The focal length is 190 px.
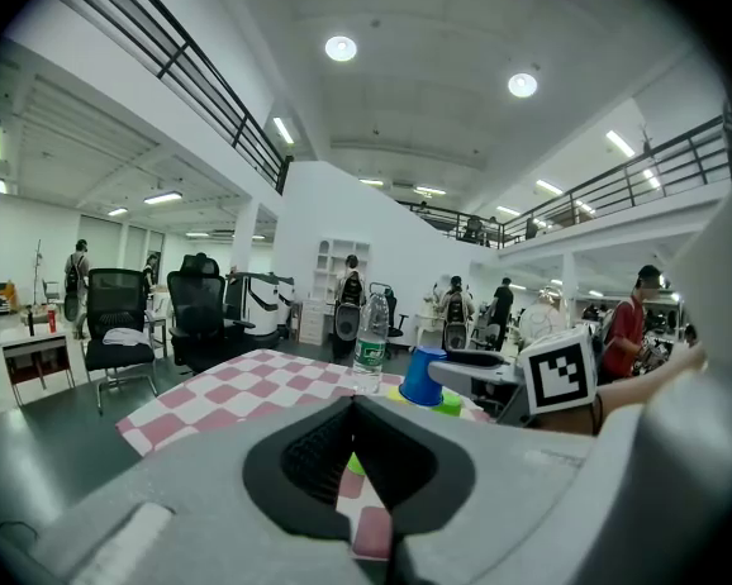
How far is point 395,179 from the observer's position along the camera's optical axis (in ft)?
23.81

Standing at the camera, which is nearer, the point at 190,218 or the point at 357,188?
the point at 357,188

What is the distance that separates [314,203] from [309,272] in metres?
1.41

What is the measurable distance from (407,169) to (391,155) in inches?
35.36

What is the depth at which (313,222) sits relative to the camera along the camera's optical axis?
11.634ft

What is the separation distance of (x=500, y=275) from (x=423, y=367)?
718.3 centimetres

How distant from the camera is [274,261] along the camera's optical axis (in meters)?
3.58

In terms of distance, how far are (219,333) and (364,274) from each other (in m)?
2.50

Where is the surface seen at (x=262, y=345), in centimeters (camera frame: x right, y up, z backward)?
(-139.6, -71.0, -233.2)

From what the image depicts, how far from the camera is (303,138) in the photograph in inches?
165.44

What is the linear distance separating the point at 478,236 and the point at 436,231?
2661mm

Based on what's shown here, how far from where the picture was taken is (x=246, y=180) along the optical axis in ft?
8.08

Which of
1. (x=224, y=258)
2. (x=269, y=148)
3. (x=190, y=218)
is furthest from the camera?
(x=224, y=258)

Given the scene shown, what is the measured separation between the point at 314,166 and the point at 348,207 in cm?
124.6

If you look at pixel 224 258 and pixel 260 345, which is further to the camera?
pixel 224 258

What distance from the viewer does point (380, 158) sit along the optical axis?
20.446 feet

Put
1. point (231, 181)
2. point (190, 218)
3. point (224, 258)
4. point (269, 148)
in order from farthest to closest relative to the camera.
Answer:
point (224, 258)
point (190, 218)
point (269, 148)
point (231, 181)

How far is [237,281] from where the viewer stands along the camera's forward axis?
7.423 ft

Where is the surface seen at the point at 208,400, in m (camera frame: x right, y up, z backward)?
(-0.369, -0.254, -0.328)

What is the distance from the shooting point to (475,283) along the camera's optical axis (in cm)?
569.9

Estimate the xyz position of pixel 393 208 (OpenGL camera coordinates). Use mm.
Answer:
(537, 1632, -3564)

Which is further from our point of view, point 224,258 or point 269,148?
point 224,258

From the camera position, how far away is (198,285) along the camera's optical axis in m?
1.25
